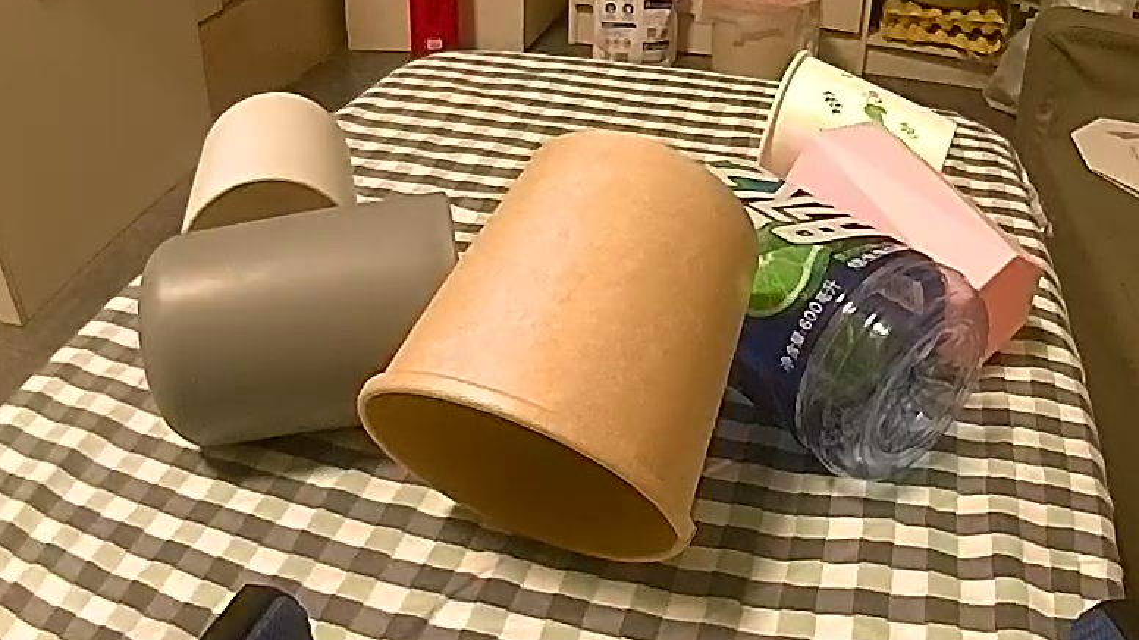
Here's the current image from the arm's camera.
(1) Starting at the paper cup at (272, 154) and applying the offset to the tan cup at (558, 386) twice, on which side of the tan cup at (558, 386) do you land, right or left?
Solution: right
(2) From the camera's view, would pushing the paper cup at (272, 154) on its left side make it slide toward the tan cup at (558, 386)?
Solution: yes
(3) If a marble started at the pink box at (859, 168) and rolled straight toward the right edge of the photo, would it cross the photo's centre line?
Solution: no
